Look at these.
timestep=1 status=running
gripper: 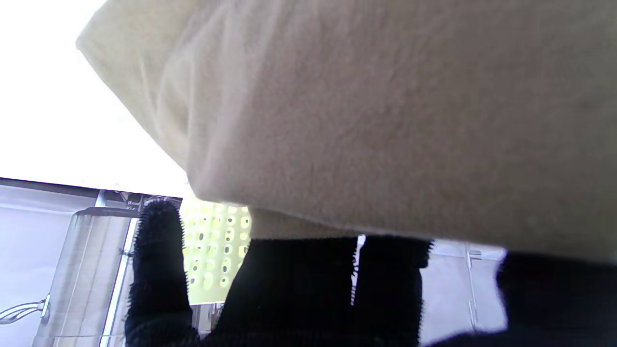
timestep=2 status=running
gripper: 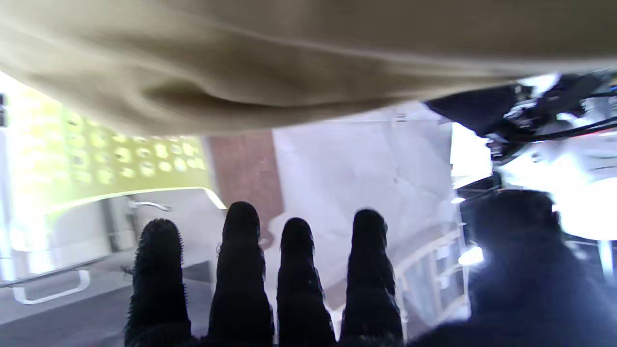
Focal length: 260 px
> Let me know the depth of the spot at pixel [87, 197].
241 mm
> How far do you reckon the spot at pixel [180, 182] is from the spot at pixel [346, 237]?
596 mm
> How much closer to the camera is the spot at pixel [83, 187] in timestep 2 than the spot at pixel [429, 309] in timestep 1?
528 mm
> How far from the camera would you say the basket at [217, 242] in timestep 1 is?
322 mm
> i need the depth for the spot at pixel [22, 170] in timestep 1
384 mm
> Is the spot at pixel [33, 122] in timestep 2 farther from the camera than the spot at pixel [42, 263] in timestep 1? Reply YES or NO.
NO
